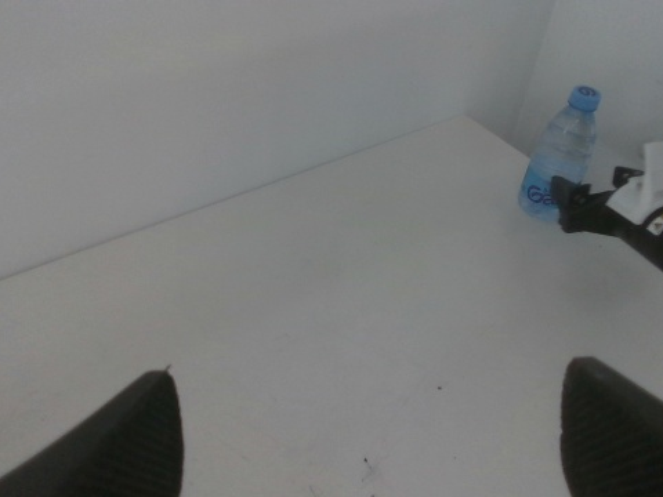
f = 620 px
As seen in the photo, which lies farther from the camera: pixel (10, 198) or pixel (220, 205)? Format: JSON
Answer:
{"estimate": "pixel (220, 205)"}
How far is pixel (220, 205) to pixel (61, 127)? Use inches. Format: JSON
Answer:
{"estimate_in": 8.6}
Is it the case that pixel (325, 312) lies farther from the camera than pixel (362, 133)? Format: JSON
Answer:
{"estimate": false}
How far is pixel (10, 198) to pixel (568, 206)? Use inches. Format: JSON
Answer:
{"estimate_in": 21.3}
Tell me the distance from the viewpoint to pixel (478, 33). Use inches. Format: JSON
Answer:
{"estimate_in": 33.6}
How far from the camera would you say pixel (568, 206) is? Use inches. Format: JSON
Answer:
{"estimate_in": 24.7}
Between pixel (362, 133) and pixel (478, 33), what's the distance? Use inches. Format: JSON
Answer:
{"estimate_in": 8.3}
